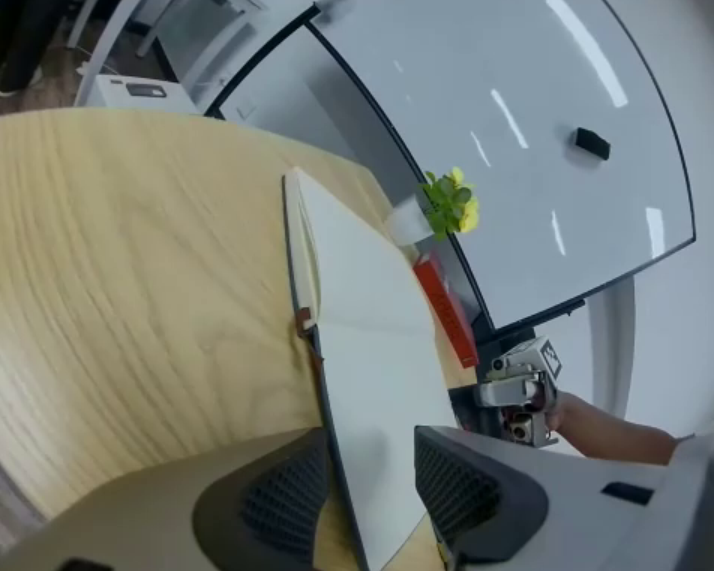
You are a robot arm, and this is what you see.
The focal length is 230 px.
(1) How far does the spot at pixel x=246, y=391 sit from the spot at pixel x=195, y=191 in millimeters?
Solution: As the crow flies, the spot at pixel x=195, y=191 to the spot at pixel x=246, y=391 is 108mm.
(2) quick check: the spot at pixel x=540, y=286 or the spot at pixel x=290, y=468 closer to cam?
Solution: Comparing how far the spot at pixel x=540, y=286 and the spot at pixel x=290, y=468 are from the camera, the nearer is the spot at pixel x=290, y=468.
(3) Looking at this photo, what's the depth of the spot at pixel x=311, y=414 in millimeters?
Solution: The camera sees the spot at pixel x=311, y=414 at a depth of 103mm.
(4) Order the spot at pixel x=279, y=240 and the spot at pixel x=489, y=252 by distance to the camera: which is closest?
Solution: Between the spot at pixel x=279, y=240 and the spot at pixel x=489, y=252, the one closer to the camera is the spot at pixel x=279, y=240.
(5) The spot at pixel x=246, y=391 is how far from the camera in millimeters?
Solution: Relative to the camera, the spot at pixel x=246, y=391 sits at a depth of 85mm.
